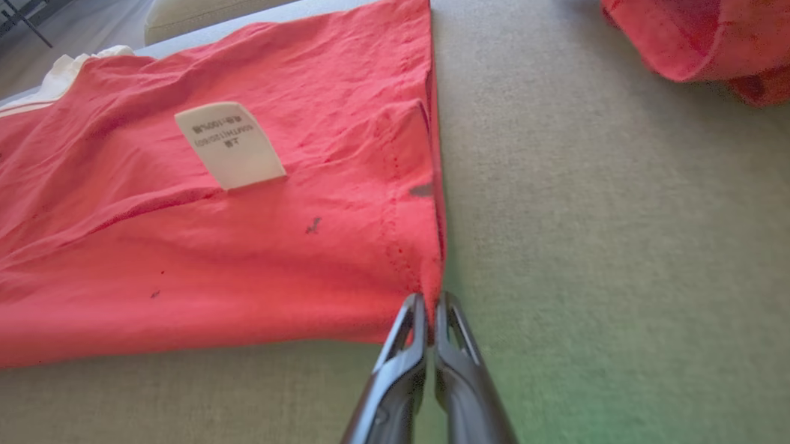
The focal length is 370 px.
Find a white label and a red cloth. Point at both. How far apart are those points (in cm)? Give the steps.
White label: pixel (219, 126), depth ≈ 15.4 cm
Red cloth: pixel (113, 259), depth ≈ 16.9 cm
Difference across the image ≈ 8.2 cm
Depth difference = 16.9 − 15.4 = 1.5 cm
Straight-line distance = √(difference across the image² + depth difference²) = √(8.2² + 1.5²) = 8.3 cm
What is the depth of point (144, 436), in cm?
13.5
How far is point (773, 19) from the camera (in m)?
0.114
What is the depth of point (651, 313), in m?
0.120
